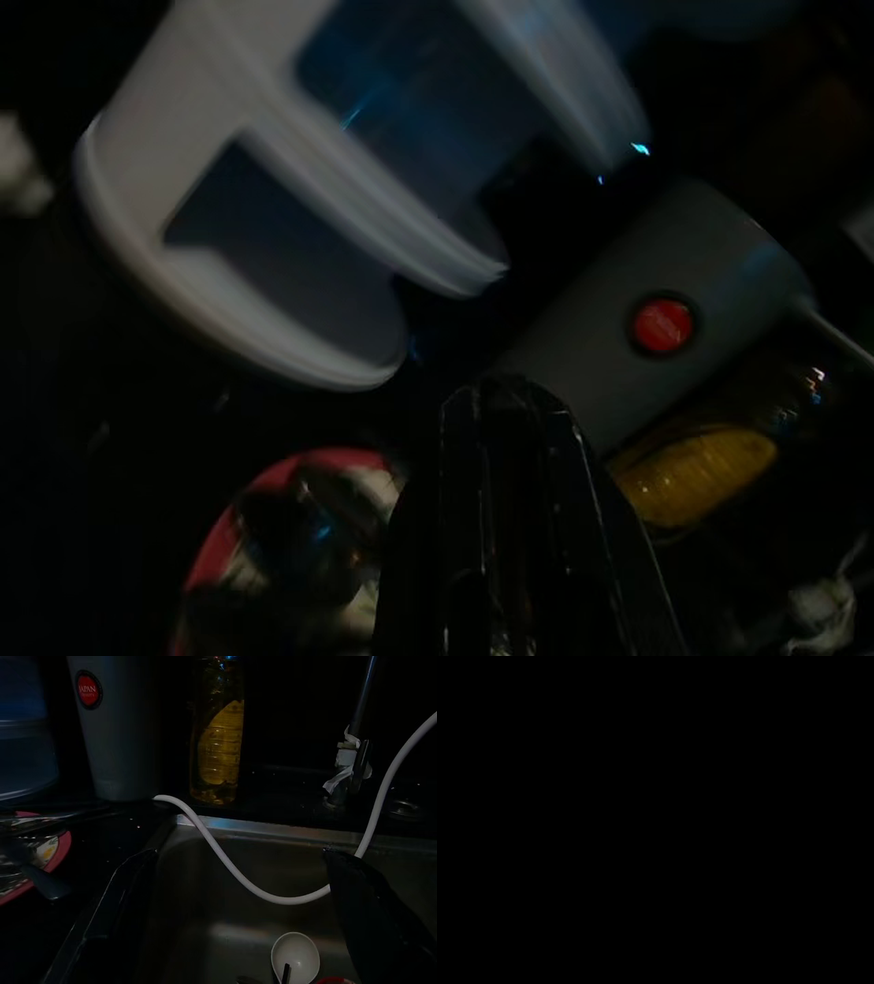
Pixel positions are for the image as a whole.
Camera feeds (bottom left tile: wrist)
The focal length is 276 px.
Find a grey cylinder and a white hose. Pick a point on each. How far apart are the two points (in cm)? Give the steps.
Grey cylinder: pixel (115, 731), depth ≈ 38.3 cm
White hose: pixel (225, 861), depth ≈ 40.4 cm
Gap in the image plane ≈ 24.0 cm
Depth gap = 40.4 - 38.3 = 2.1 cm
Total distance = √(gap in the image plane² + depth gap²) = √(24.0² + 2.1²) = 24.1 cm
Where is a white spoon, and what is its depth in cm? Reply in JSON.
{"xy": [294, 956], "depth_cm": 44.2}
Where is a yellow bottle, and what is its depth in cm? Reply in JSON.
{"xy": [216, 745], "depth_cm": 43.7}
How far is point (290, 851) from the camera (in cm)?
42.1
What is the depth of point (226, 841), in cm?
42.2
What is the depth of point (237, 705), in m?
0.41
